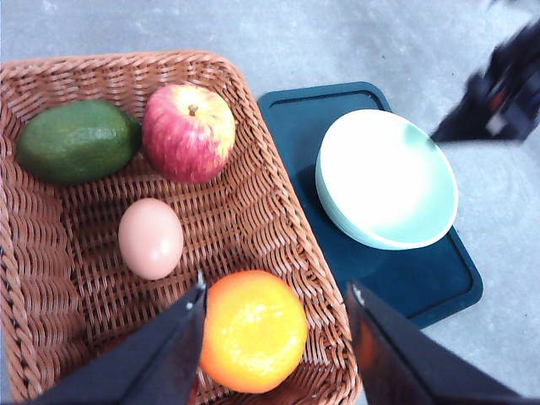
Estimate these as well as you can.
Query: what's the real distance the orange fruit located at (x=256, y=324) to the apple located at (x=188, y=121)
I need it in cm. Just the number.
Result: 14.7
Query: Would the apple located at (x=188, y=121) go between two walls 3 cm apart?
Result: nope
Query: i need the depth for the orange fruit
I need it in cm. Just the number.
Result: 24.3
